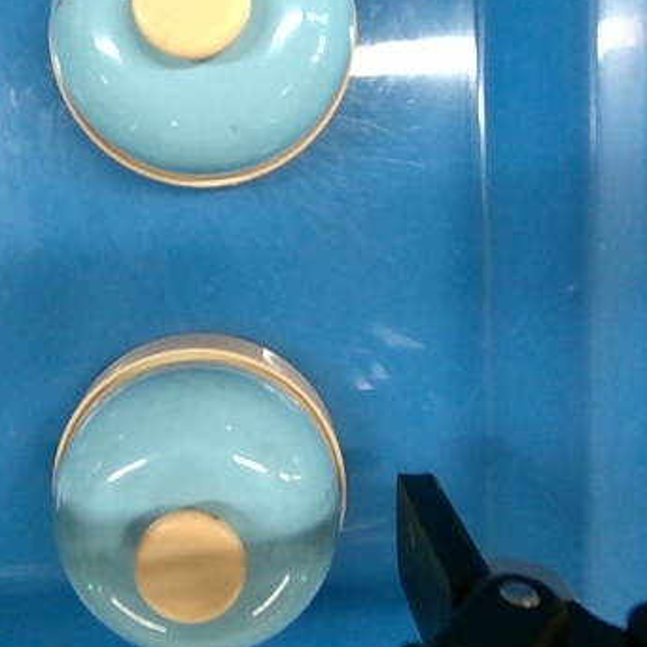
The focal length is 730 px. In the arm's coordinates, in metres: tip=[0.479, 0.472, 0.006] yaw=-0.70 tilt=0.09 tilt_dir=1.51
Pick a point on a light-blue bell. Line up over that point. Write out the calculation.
Light-blue bell: pixel (197, 496)
Spot straight below the gripper: (181, 488)
Gap right in the image ≈ 0.007 m
Gap up in the image ≈ 0.012 m
Image right, in the arm's axes = (cos(yaw), sin(yaw)) = (cos(-0.70), sin(-0.70)) = (0.765, -0.644)
Image up, in the arm's axes = (-sin(yaw), cos(yaw)) = (0.644, 0.765)
Move = gap right * image right + gap up * image up = 0.007 * (0.765, -0.644) + 0.012 * (0.644, 0.765) = (0.013, 0.005) m
Target = tip + move = (0.479, 0.472) + (0.013, 0.005) = (0.492, 0.477) m
Distance to move = sqrt(0.013^2 + 0.005^2) = 0.014 m
Lined up already (within 0.02 m)? 0.014 < 0.02, so yes
